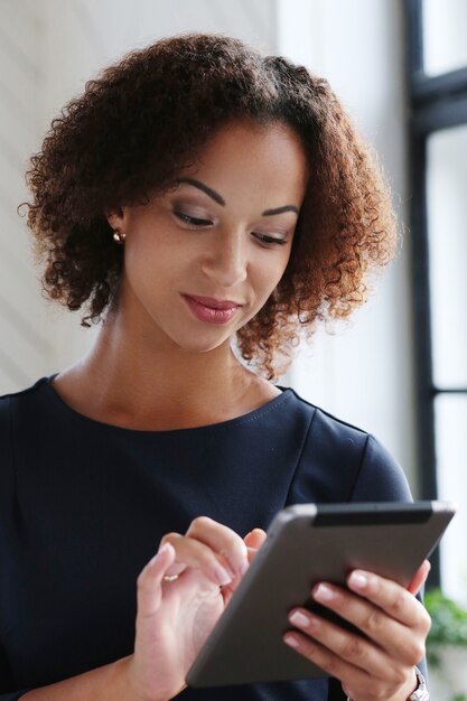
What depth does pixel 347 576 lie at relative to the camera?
1.10 metres

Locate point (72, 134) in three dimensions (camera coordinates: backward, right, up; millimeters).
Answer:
(-1498, -209, 279)

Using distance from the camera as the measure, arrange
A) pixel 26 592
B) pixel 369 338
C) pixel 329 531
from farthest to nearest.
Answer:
pixel 369 338 → pixel 26 592 → pixel 329 531

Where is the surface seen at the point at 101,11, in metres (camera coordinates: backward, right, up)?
(-3.13, -0.36, 0.92)

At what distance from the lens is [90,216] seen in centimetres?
148

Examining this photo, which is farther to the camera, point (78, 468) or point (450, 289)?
point (450, 289)

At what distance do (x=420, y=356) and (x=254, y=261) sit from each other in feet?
5.55

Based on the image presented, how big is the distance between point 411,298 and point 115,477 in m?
1.68

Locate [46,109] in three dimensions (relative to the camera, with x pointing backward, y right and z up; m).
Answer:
(-3.30, -0.53, 0.69)

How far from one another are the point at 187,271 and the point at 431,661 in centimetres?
175

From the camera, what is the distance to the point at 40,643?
1.37 meters

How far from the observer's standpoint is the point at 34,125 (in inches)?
130

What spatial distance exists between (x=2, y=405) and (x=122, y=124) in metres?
0.41

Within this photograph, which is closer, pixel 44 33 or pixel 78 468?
pixel 78 468

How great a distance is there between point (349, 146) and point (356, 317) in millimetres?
1375

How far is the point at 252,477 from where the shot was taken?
1.47m

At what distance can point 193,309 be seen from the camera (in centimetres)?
138

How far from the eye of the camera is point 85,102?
1.50 m

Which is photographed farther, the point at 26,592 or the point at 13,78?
the point at 13,78

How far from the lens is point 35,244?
1.70 meters

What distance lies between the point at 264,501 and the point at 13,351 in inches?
76.8

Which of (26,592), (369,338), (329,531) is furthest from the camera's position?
(369,338)

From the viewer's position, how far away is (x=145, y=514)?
4.72 ft
